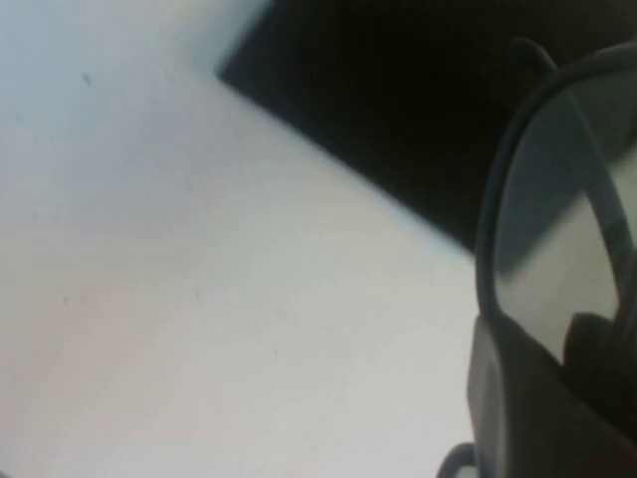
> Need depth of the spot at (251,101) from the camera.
The spot at (251,101) is at a depth of 0.310 m.
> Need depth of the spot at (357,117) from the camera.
The spot at (357,117) is at a depth of 0.291 m.
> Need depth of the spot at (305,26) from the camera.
The spot at (305,26) is at a depth of 0.292 m.
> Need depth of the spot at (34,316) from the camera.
The spot at (34,316) is at a depth of 0.349 m.
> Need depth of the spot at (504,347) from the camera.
The spot at (504,347) is at a depth of 0.100 m.
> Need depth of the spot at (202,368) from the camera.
The spot at (202,368) is at a depth of 0.333 m.
